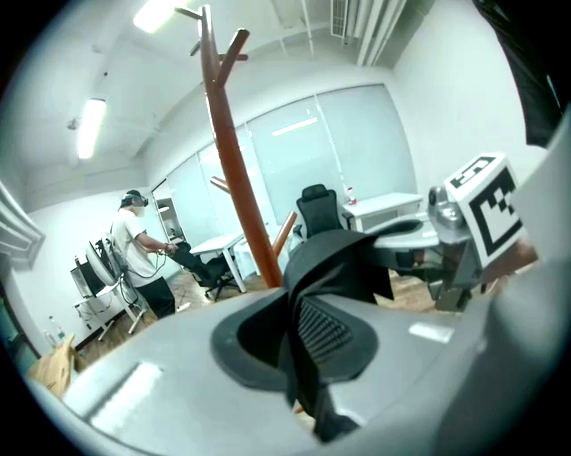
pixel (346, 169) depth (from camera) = 1.70 meters
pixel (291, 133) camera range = 1.70 meters
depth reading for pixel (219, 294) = 1.86 meters
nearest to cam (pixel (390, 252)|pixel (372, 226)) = pixel (390, 252)
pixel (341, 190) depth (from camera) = 1.79 meters
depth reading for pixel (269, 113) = 1.67 meters
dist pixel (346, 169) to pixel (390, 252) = 1.91 meters
